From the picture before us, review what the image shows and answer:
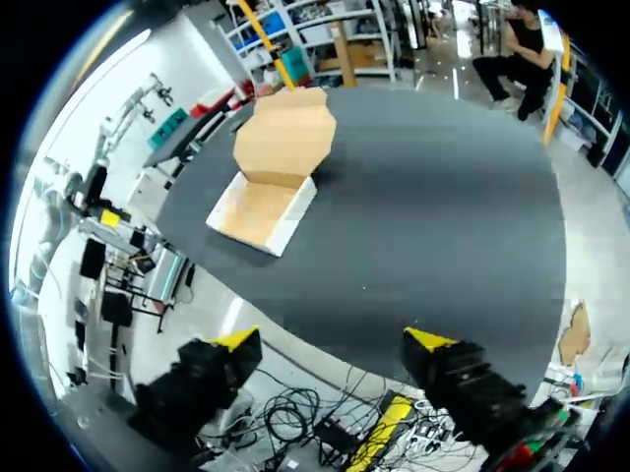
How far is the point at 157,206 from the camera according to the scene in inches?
80.46

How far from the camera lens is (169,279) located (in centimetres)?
135.9

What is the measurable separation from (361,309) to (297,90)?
415 millimetres

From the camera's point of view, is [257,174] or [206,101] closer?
[257,174]

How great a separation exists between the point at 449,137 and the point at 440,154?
7.4 centimetres

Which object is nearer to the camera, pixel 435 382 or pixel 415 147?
pixel 435 382

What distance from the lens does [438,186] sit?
305 mm

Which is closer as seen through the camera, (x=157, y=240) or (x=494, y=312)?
(x=494, y=312)

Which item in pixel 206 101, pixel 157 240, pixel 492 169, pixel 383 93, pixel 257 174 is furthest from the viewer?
pixel 157 240

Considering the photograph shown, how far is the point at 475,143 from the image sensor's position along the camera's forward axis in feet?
1.03

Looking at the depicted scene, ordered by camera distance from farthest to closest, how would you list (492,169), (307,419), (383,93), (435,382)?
1. (307,419)
2. (383,93)
3. (492,169)
4. (435,382)

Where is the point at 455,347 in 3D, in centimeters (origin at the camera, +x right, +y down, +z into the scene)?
(5.5, 4.1, 7.0)

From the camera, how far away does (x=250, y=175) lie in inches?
16.30

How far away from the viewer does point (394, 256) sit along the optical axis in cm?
28.5

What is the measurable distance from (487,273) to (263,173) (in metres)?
0.44

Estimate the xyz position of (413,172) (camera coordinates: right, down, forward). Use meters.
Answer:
(0.152, -0.144, 0.329)

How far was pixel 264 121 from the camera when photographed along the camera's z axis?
0.36 m

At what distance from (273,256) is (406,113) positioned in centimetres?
46.0

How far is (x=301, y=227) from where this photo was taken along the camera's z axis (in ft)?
1.15

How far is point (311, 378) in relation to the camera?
2.801 ft

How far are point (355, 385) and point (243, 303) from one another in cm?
85.6

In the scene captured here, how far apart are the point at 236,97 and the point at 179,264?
309.3 centimetres

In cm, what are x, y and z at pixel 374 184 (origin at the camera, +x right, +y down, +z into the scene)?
(8.0, -12.0, 34.3)
